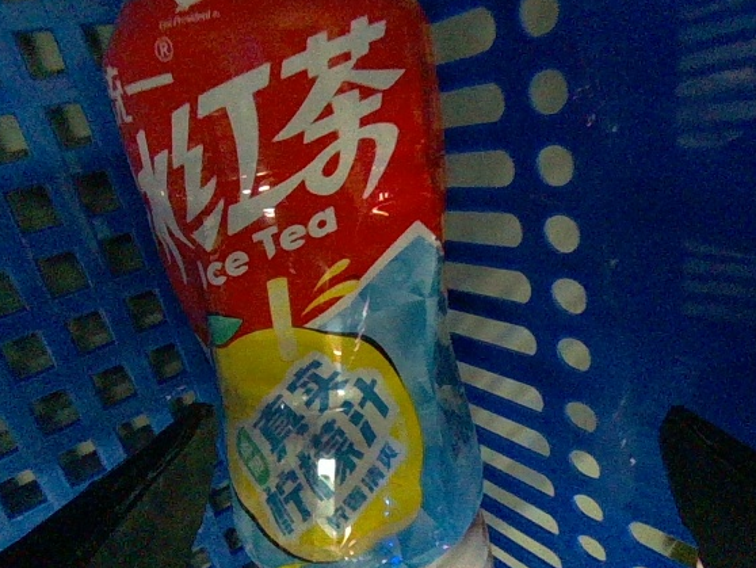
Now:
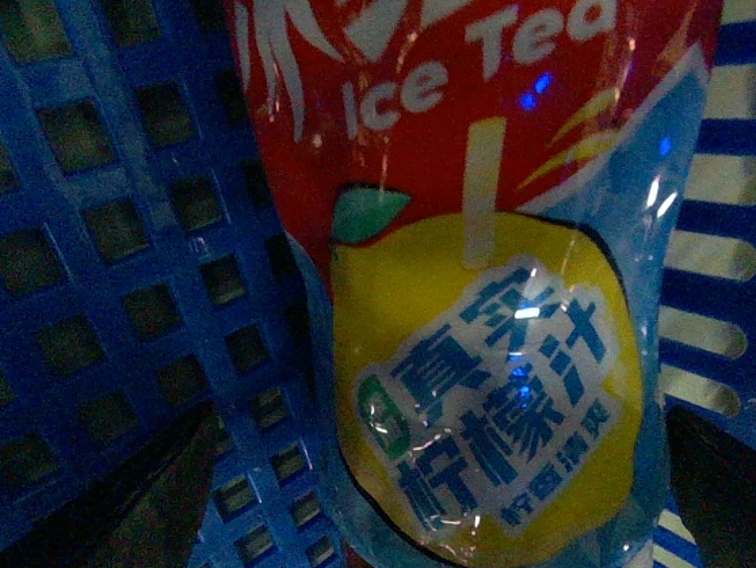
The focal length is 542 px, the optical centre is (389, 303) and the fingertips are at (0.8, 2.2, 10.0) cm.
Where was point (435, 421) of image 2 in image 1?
[282, 458]
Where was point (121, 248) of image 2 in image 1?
[93, 343]
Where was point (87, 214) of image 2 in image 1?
[70, 324]
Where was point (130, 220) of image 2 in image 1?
[100, 323]
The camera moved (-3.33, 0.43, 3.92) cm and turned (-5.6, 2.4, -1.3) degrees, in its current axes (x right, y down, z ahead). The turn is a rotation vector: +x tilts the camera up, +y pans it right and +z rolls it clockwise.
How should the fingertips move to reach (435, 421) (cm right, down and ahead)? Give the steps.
Same point in image 1: (282, 458)
Lens distortion: small
Without the rotation = (282, 458) rotated by (5.6, -2.4, 1.3) degrees = (258, 401)
Parallax in x = 258 - 435 = -177 px
Pixels from centre = 258 - 389 = -131 px
Depth = (focal length * move right - pixels from centre * move ahead) / parallax = (542 * (-3.33) - (-131) * 3.92) / (-177) = (-1804.86 - (-513.52)) / (-177) = -1291.34 / (-177) = 7.3 cm
Right of the camera = (x - centre x) * depth / focal length = (435 - 389) * 7.3 / 542 = 0.6 cm
Down from the camera = (y - centre y) * depth / focal length = (421 - 303) * 7.3 / 542 = 1.6 cm
Offset = (right, down, depth) - fingertips = (0.6, 1.6, 7.3) - (0.8, 2.2, 10.0) = (-0.2, -0.6, -2.7) cm
Between the fingers? no
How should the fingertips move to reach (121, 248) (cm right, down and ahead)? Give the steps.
Same point in image 1: (93, 343)
Lens distortion: small
Without the rotation = (93, 343) rotated by (5.6, -2.4, 1.3) degrees = (63, 283)
Parallax in x = 63 - 121 = -58 px
Pixels from centre = 63 - 389 = -326 px
Depth = (focal length * move right - pixels from centre * move ahead) / parallax = (542 * (-3.33) - (-326) * 3.92) / (-58) = (-1804.86 - (-1277.92)) / (-58) = -526.94 / (-58) = 9.1 cm
Right of the camera = (x - centre x) * depth / focal length = (121 - 389) * 9.1 / 542 = -4.5 cm
Down from the camera = (y - centre y) * depth / focal length = (248 - 303) * 9.1 / 542 = -0.9 cm
Offset = (right, down, depth) - fingertips = (-4.5, -0.9, 9.1) - (0.8, 2.2, 10.0) = (-5.3, -3.1, -0.9) cm
Between the fingers? no
